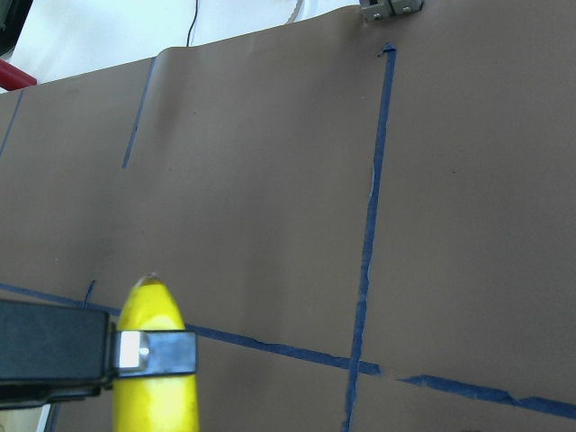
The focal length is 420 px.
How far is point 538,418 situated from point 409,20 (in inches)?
15.58

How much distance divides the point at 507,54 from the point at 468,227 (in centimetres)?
17.2

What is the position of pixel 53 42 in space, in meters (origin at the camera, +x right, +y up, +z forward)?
(-0.617, 0.450, 1.086)

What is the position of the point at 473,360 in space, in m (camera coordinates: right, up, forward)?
(0.148, -0.117, 0.334)

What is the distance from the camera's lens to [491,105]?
0.385 meters

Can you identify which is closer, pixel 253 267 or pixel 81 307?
pixel 253 267

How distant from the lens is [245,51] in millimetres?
570

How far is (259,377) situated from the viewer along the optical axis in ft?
1.377

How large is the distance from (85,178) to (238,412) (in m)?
0.452

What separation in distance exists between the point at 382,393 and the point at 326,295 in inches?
3.96

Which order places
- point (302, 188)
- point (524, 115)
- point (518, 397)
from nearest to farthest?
point (518, 397) → point (524, 115) → point (302, 188)

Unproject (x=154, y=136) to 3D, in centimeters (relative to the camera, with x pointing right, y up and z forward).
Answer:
(-19.9, 11.6, 61.4)

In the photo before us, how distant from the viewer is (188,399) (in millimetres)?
196

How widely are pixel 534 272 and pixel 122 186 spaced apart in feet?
1.745

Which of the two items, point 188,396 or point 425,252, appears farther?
point 425,252

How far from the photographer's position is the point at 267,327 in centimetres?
43.2

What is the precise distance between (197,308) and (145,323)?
288 mm

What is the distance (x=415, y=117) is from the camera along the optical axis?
0.420 metres

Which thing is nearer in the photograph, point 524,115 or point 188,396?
point 188,396

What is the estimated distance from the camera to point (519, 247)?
341mm

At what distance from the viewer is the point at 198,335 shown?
1.546 feet

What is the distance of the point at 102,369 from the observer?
0.538 feet

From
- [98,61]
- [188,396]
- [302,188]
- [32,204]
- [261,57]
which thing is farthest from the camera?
[98,61]
